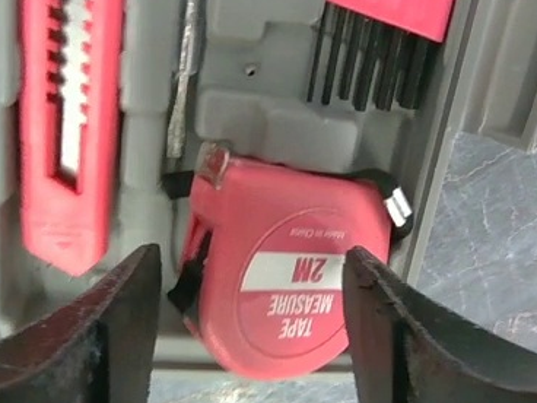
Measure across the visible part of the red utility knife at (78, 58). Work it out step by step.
Actual size ≈ 2.2 cm
Edges: (22, 58), (120, 58)
Apparent size = 120 − 22 = 98 px
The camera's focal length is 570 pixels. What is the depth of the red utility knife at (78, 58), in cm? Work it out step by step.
Depth = focal length × actual size ÷ apparent size = 570 × 2.2 ÷ 98 = 12.8 cm
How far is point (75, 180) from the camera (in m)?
0.149
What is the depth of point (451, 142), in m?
0.153
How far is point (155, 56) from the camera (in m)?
0.140
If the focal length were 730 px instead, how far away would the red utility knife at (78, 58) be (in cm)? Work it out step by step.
Depth = focal length × actual size ÷ apparent size = 730 × 2.2 ÷ 98 = 16.4 cm
